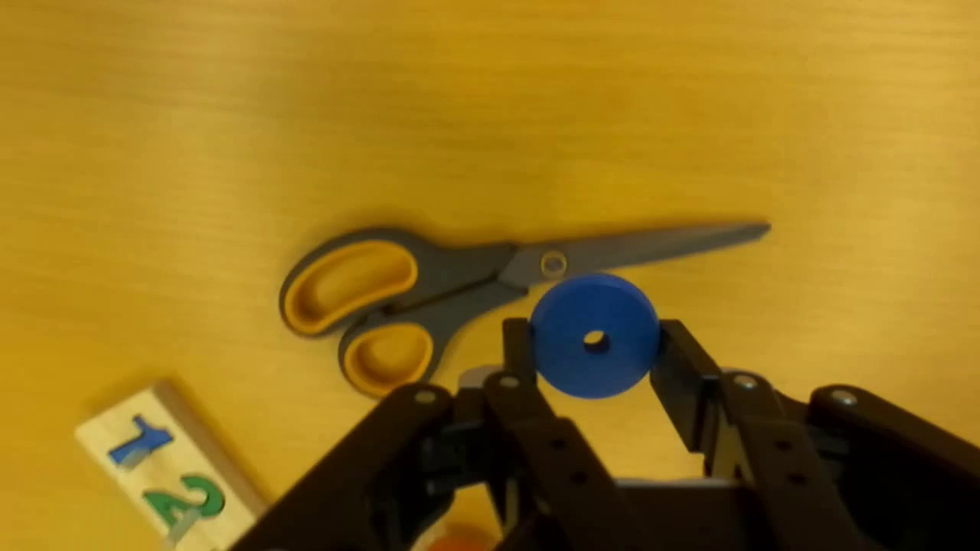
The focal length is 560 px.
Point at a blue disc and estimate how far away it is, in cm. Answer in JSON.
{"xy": [593, 362], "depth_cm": 16.2}
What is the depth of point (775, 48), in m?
0.192
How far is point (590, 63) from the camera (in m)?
0.200
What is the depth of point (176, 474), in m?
0.274
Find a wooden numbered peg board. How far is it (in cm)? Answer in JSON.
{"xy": [185, 477], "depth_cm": 27.4}
